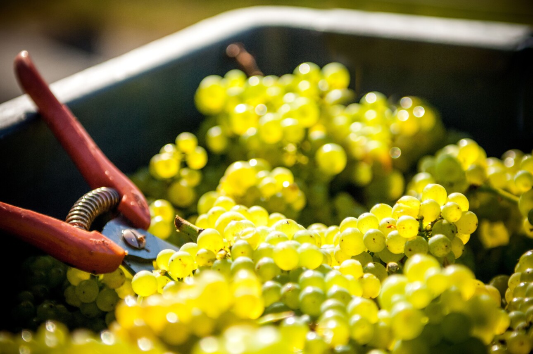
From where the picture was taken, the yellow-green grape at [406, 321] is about 27.2 centimeters away.
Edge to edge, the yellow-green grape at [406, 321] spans 1.4 centimeters.
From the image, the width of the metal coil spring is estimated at 1.2 centimeters.
